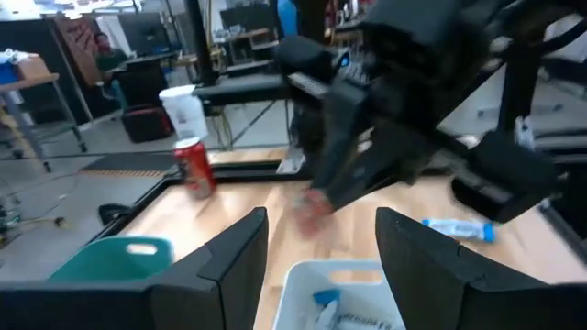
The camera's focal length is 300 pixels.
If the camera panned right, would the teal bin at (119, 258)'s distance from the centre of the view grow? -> yes
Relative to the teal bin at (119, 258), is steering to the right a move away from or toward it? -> away from
